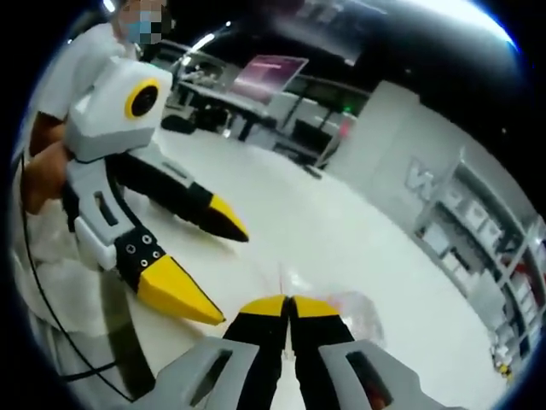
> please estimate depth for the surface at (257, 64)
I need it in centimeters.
Around 57.9 centimeters.
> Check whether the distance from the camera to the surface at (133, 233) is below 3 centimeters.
No
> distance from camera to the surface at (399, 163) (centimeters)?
The depth is 227.6 centimeters.
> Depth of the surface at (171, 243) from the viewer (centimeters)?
13.6 centimeters.
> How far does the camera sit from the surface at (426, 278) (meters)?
0.453 meters or so.
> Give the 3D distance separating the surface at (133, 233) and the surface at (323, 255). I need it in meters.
Around 0.236 meters, point to point.
